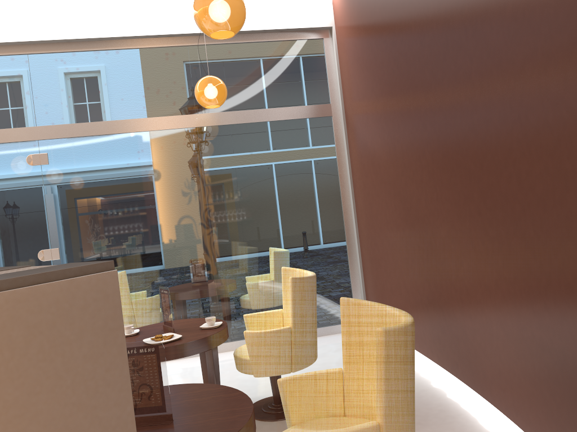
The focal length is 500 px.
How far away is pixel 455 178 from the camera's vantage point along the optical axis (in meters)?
3.33

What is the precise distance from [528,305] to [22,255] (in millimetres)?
4748

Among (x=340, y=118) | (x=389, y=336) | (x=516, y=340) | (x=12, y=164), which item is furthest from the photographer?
(x=340, y=118)

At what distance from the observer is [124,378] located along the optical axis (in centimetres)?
57

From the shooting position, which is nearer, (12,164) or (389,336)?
(389,336)

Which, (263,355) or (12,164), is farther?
(12,164)

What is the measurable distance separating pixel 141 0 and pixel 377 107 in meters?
2.78

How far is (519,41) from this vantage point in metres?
2.33

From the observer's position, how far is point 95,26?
522cm

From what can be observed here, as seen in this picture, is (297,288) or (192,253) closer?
(297,288)

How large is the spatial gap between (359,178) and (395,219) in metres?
1.01

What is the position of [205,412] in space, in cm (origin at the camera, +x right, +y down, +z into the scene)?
(-34, 82, 208)

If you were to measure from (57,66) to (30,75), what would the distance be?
0.29 metres

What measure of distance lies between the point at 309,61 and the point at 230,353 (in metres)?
3.40

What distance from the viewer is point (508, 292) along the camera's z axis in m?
2.77

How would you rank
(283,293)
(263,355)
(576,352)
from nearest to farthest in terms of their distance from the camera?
1. (576,352)
2. (263,355)
3. (283,293)

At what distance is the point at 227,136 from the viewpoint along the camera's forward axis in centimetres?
555

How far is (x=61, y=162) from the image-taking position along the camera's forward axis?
5.23 metres

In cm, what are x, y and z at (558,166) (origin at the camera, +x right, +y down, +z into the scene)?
(114, -21, 211)

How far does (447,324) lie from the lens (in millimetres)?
3743

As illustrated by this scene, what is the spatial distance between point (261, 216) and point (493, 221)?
312cm

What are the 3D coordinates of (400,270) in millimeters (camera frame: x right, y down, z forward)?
(1036, 506, 4604)

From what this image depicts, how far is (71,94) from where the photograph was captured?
5257mm
